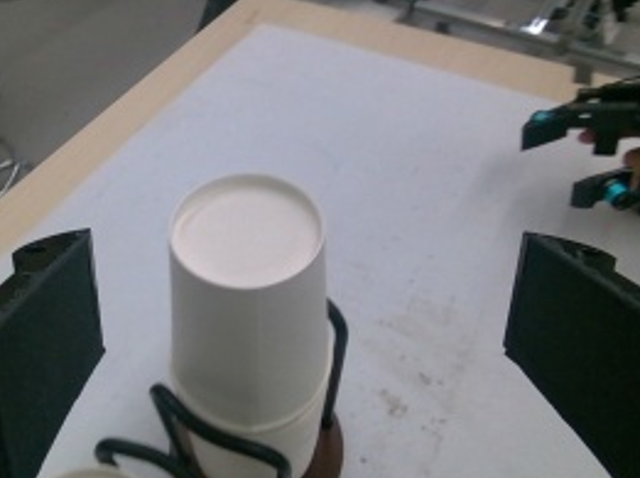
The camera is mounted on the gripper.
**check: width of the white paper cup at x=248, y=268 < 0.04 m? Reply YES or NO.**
NO.

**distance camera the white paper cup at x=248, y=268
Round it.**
~18 cm.

